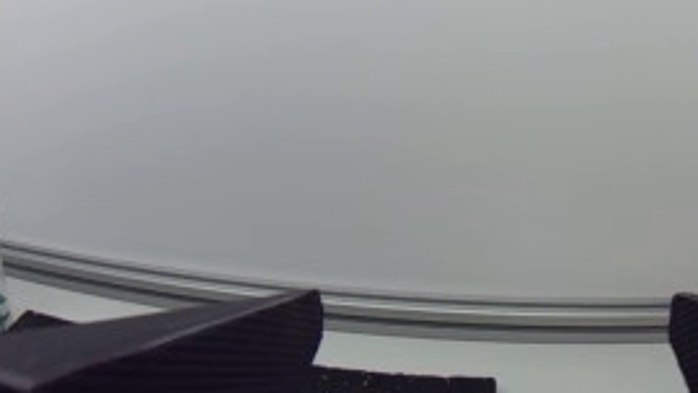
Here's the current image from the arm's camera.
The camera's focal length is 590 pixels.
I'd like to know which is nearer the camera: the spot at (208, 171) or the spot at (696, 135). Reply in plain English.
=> The spot at (696, 135) is closer.
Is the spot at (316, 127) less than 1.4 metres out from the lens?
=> Yes
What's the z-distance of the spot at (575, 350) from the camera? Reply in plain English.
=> Somewhere near 0.600 metres.
